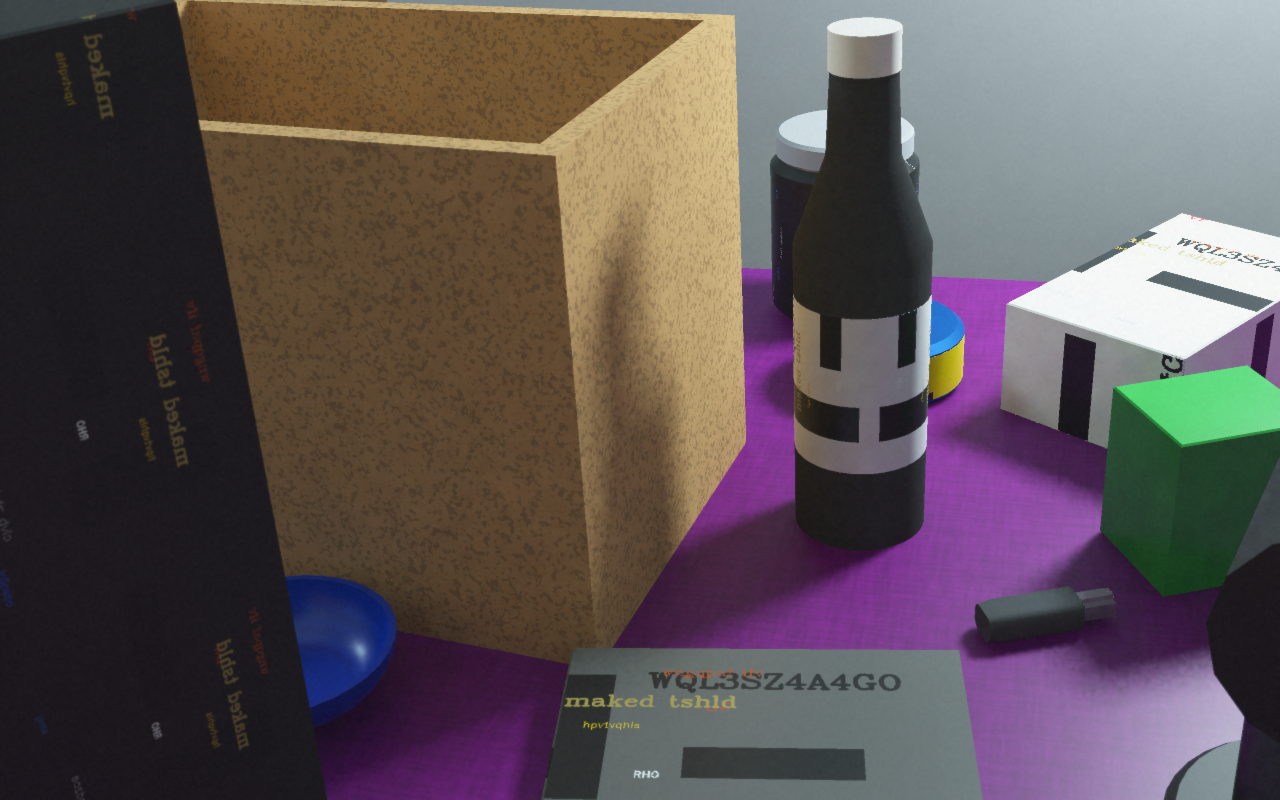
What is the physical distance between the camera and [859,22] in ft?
2.095

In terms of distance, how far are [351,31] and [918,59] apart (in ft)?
1.852

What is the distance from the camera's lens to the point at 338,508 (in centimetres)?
65.5

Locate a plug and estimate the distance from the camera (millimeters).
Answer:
[1041, 613], 640 millimeters

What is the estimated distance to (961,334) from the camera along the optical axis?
32.81 inches

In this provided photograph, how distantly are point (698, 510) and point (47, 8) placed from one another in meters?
0.439

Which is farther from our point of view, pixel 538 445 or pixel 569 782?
pixel 538 445

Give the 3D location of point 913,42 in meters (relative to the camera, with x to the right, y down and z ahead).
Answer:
(0.209, -0.273, 1.196)

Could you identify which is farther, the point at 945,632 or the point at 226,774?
the point at 945,632

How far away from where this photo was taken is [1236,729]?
1.931 ft

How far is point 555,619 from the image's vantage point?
2.097ft

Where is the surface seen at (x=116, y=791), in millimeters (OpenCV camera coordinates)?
(-142, 106, 425)

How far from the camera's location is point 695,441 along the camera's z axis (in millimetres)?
728

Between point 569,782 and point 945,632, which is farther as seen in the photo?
point 945,632

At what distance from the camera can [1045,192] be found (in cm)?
122.4

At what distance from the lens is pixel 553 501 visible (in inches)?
24.08

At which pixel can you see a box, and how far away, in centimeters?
(1142, 322), 76.5 centimeters

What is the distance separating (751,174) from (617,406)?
683 millimetres

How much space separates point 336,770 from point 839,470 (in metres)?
0.252
